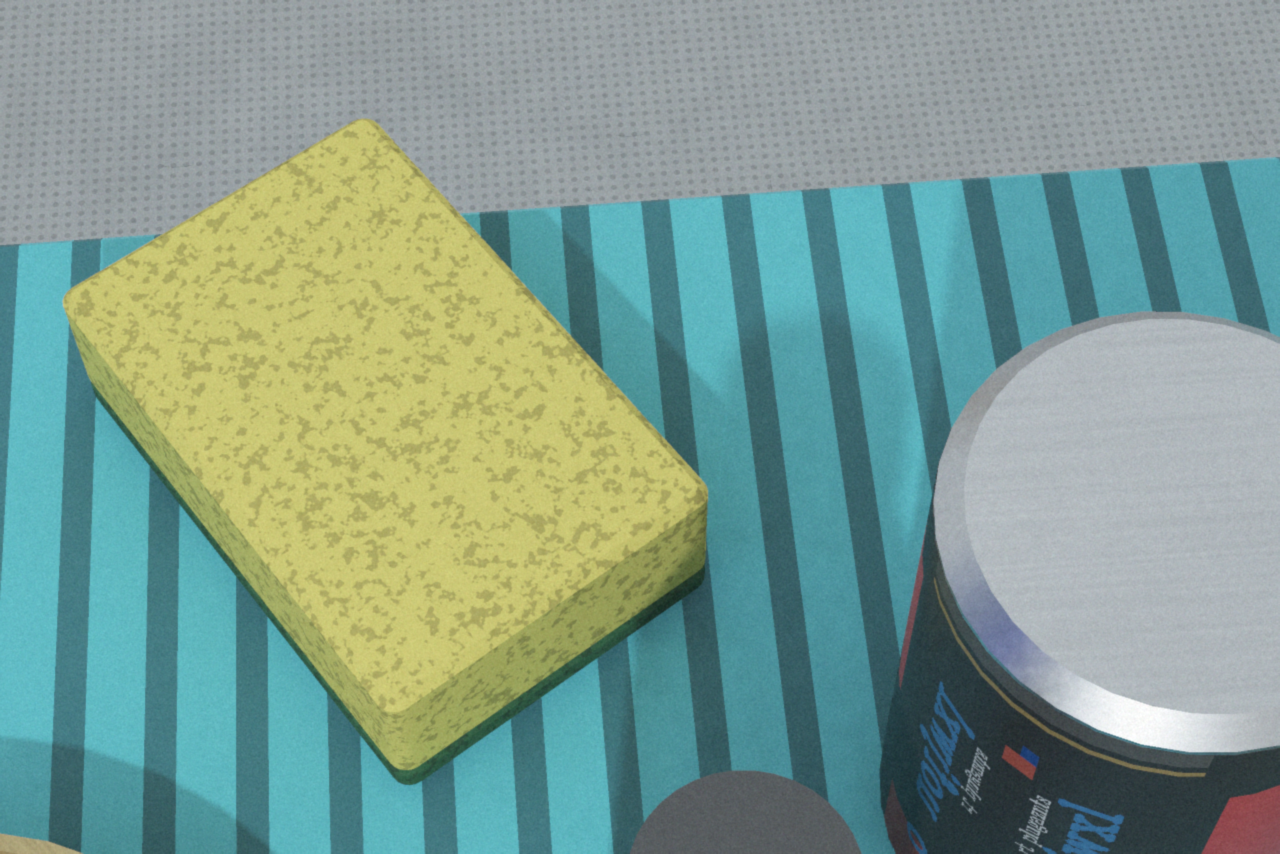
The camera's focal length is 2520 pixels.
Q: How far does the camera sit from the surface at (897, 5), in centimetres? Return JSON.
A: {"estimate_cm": 169.6}
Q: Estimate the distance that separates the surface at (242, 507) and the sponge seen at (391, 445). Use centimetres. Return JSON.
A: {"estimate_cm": 2.9}
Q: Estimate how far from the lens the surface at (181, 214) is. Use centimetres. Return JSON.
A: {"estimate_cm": 160.9}
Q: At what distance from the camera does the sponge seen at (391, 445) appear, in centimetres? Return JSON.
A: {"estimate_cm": 46.1}
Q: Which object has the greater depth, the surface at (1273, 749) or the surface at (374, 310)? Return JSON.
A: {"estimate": "surface at (374, 310)"}
